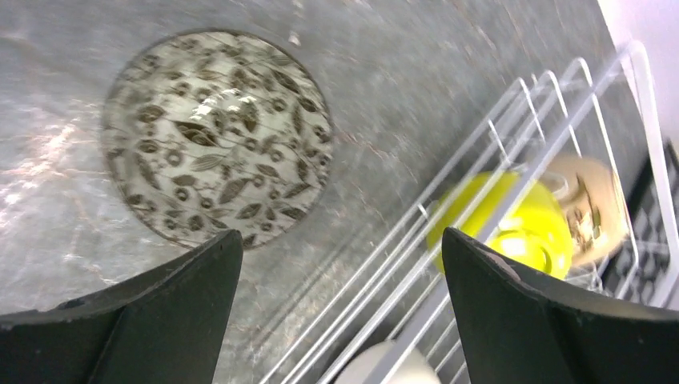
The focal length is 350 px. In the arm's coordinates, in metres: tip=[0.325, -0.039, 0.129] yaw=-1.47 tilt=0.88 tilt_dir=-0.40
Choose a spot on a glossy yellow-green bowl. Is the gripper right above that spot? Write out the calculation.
Glossy yellow-green bowl: at (533, 242)
Spot straight below the gripper: (280, 208)
Error right in the image ≈ 0.160 m
Error up in the image ≈ -0.029 m
Image right, in the arm's axes = (cos(yaw), sin(yaw)) = (cos(-1.47), sin(-1.47)) = (0.101, -0.995)
Image up, in the arm's axes = (-sin(yaw), cos(yaw)) = (0.995, 0.101)
Move = error right × image right + error up × image up = 0.160 × (0.101, -0.995) + (-0.029) × (0.995, 0.101) = (-0.013, -0.162) m
New position = tip + move = (0.325, -0.039) + (-0.013, -0.162) = (0.312, -0.201) m
Length of the move = √((-0.013)² + (-0.162)²) = 0.163 m
Lined up (within 0.02 m)? 0.163 ≥ 0.02, so no
